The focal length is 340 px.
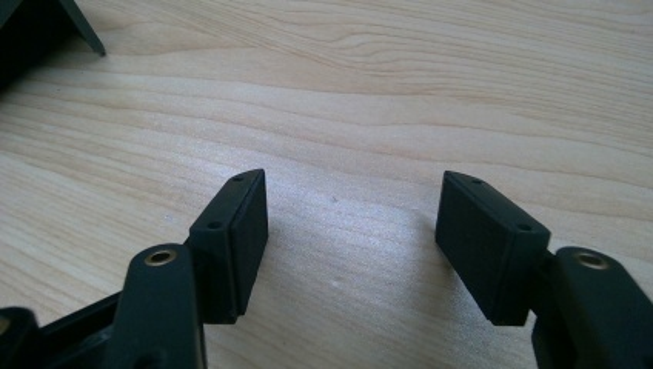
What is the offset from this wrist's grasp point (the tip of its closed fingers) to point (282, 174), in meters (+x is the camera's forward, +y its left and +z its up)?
(0.005, 0.024, 0.010)

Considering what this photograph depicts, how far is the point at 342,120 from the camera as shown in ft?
0.424

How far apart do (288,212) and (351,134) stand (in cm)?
3.9

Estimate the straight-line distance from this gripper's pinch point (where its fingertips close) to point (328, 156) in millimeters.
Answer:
20

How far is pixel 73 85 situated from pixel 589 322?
18.1cm

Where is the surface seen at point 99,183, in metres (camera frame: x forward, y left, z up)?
(0.116, 0.079, 0.000)

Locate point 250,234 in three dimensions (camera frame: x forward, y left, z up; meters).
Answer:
(0.076, 0.017, -0.011)

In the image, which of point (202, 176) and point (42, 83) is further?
point (42, 83)

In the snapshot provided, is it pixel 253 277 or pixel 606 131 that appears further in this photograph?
pixel 606 131

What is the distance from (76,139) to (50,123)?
0.049ft

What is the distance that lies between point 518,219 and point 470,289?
2.1 centimetres

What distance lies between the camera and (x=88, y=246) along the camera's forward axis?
0.343 ft

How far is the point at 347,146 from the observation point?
123 mm

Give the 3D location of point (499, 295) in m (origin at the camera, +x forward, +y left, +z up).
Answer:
(0.069, -0.036, -0.023)

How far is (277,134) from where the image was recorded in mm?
126

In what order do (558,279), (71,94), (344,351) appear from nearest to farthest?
(558,279) < (344,351) < (71,94)

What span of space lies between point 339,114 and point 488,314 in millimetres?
86

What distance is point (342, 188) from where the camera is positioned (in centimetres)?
11.5

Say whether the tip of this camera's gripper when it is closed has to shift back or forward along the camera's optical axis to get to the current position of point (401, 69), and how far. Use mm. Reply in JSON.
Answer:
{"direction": "forward", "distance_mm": 31}

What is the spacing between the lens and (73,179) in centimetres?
11.7

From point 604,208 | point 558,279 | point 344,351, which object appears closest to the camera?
point 558,279

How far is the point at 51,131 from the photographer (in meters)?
0.127

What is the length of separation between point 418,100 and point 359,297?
8.1 cm

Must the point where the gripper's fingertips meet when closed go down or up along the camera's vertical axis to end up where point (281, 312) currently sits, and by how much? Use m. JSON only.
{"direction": "down", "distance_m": 0.030}

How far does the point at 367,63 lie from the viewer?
145 millimetres

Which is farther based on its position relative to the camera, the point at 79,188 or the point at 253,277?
the point at 79,188

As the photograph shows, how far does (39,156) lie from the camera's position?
12.1 cm
